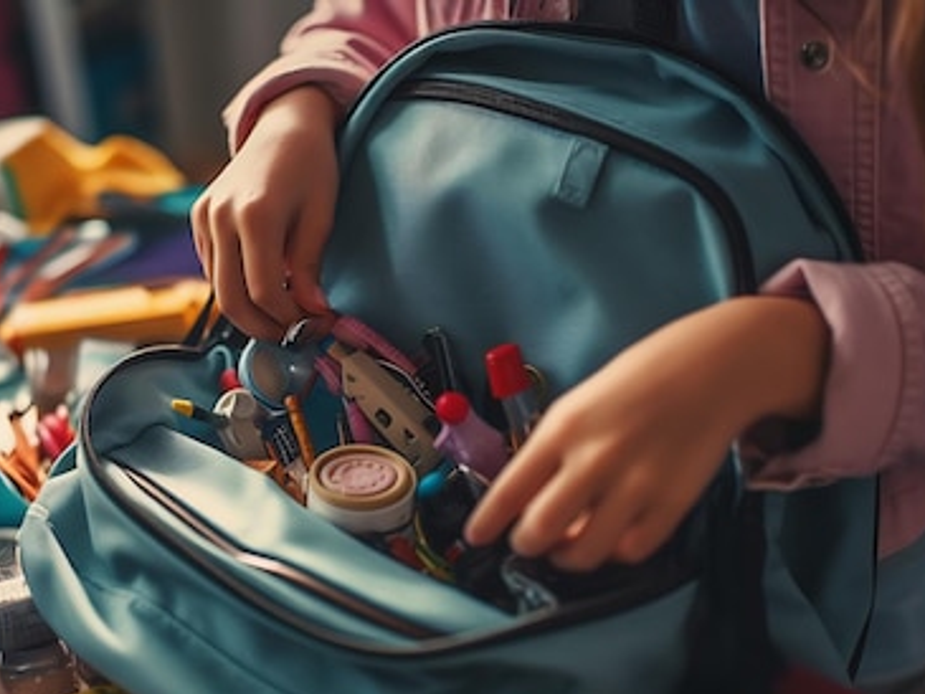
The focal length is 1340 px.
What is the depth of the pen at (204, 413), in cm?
60.5
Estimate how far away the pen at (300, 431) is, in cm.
60.3
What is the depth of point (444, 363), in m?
0.592
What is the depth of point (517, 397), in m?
0.539
